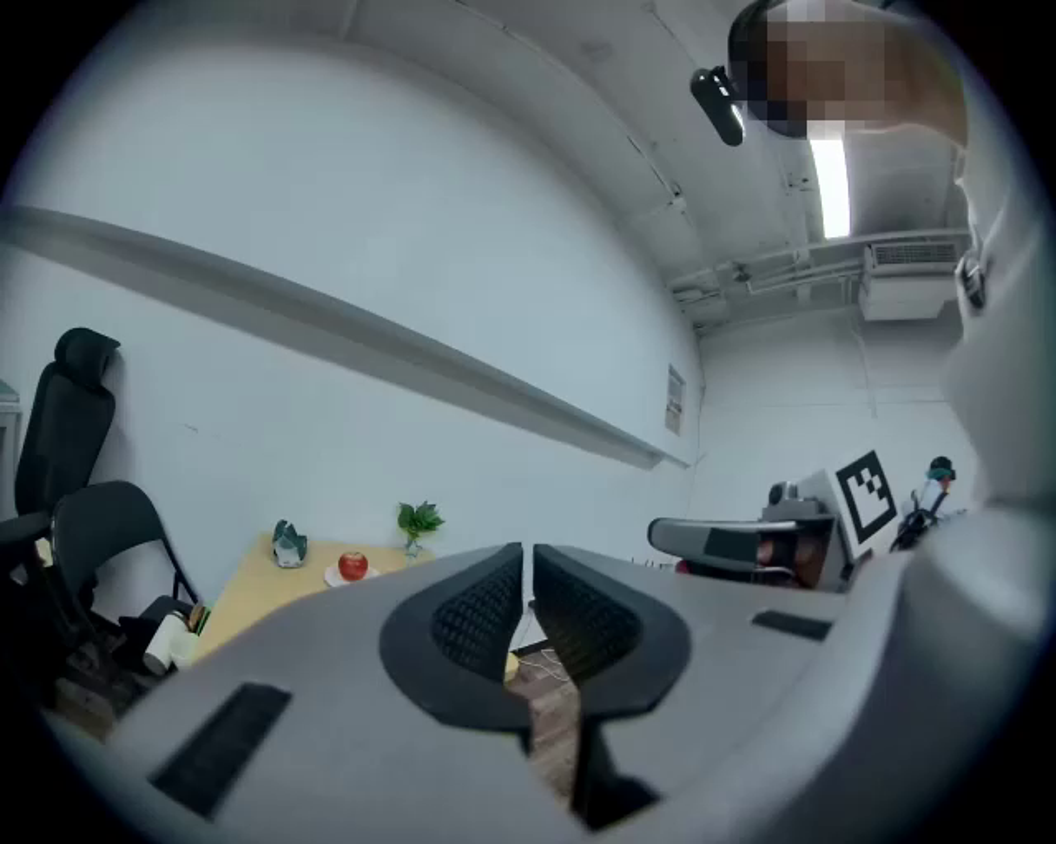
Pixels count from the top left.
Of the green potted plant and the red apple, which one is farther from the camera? Between the red apple and the green potted plant, the more distant from the lens is the green potted plant.
